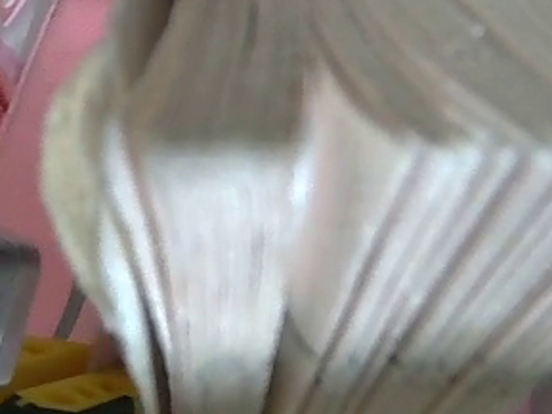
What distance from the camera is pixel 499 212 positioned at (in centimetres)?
5.1

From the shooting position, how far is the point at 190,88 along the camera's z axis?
52mm

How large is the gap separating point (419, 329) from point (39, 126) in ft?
0.975

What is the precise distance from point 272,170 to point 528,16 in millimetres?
28

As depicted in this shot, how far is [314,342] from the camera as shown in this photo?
2.06 inches

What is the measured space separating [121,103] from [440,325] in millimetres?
27

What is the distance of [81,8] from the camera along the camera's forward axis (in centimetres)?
30.9

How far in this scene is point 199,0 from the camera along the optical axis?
57mm

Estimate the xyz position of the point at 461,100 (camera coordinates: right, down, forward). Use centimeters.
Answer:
(1.3, -0.7, 5.2)

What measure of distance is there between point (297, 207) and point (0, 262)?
14.6cm

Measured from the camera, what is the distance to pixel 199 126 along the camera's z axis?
0.049m

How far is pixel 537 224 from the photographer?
0.169 feet

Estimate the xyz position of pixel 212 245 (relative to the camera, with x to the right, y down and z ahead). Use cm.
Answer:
(-0.4, 0.3, 5.0)

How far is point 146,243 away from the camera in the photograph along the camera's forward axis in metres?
0.049

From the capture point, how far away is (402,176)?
49 mm

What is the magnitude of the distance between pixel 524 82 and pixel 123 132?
29 millimetres

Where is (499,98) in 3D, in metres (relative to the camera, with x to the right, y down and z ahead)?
(0.015, -0.008, 0.053)
